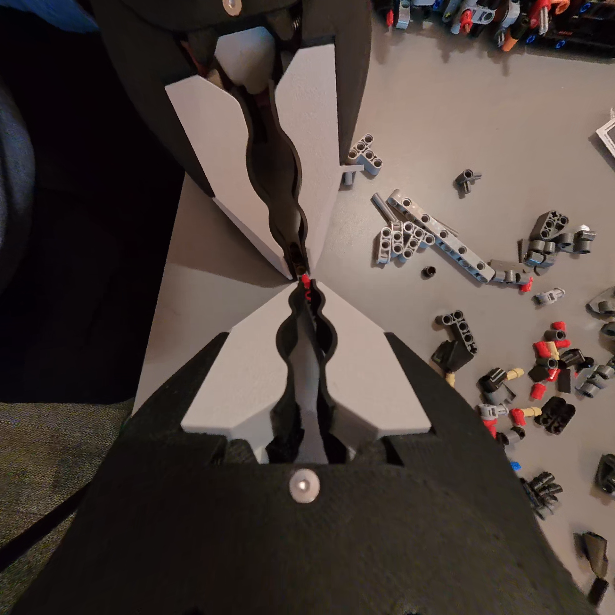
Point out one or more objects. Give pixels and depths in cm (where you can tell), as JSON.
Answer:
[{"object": "partly built model", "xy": [532, 20], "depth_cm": 18.0}, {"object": "red pin", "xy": [305, 280]}, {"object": "black beam", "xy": [295, 254]}, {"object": "long light grey beam", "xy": [442, 236], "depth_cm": 17.5}]

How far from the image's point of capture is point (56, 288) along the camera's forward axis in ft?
0.809

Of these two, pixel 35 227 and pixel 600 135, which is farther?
pixel 35 227

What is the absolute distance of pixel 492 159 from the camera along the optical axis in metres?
0.187

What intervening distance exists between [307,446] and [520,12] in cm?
32.7

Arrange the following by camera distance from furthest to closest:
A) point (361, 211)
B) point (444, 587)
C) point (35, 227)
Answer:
point (35, 227), point (361, 211), point (444, 587)

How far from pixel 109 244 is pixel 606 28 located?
17.76 inches

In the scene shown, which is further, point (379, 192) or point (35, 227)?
point (35, 227)

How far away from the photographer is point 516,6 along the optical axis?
0.582ft

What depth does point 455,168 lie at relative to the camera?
18.4 centimetres

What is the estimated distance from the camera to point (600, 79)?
20.0 cm

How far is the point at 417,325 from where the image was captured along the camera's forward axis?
0.172 metres

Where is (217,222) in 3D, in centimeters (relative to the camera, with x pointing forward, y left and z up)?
(16.8, 5.9, 5.5)

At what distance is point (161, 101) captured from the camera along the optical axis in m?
0.098

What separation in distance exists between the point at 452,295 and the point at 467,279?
16mm

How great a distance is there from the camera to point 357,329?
0.316 ft

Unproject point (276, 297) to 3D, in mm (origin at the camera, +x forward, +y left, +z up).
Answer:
(115, 14, 5)

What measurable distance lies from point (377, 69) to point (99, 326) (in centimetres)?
33.8
